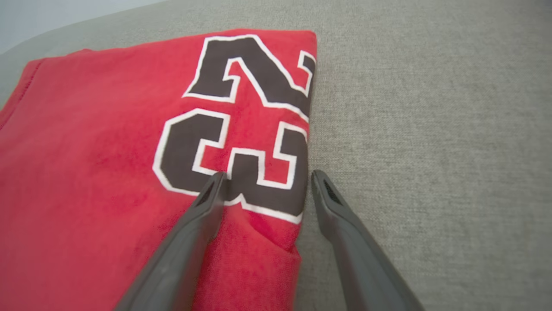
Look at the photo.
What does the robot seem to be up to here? Handling or folding cloth
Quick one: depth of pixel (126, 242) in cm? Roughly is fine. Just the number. 9
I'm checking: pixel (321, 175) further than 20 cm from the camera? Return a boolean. False
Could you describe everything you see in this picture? A red piece of fabric with dark, white-outlined number lettering lies on a grey, textured surface. Two dark gripper fingers reach in from the bottom of the view, around the edge of the fabric.
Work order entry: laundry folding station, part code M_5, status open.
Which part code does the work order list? M_5
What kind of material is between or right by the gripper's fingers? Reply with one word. Fabric
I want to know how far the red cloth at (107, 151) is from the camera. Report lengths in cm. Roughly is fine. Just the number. 11
